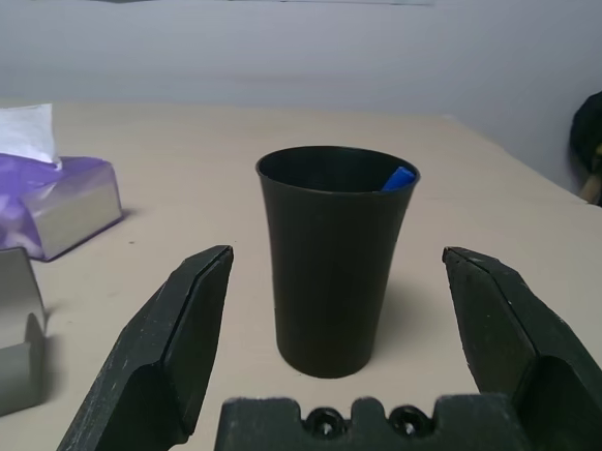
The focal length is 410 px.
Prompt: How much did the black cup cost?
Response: The photo can't tell me its price.

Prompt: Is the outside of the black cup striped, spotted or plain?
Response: Plain

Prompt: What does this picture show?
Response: A black cup with something blue inside stands on a pale table between two dark gripper fingers, with a purple pack of tissues and a grey object to the left.

Prompt: Estimate depth: the black cup @ (334, 256). (Unit: m)
Response: About 0.195 meters.

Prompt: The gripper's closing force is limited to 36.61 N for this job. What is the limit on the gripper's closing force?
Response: 36.61 N

Prompt: Is point (261, 63) less than 2 meters out from the lens?
Response: yes

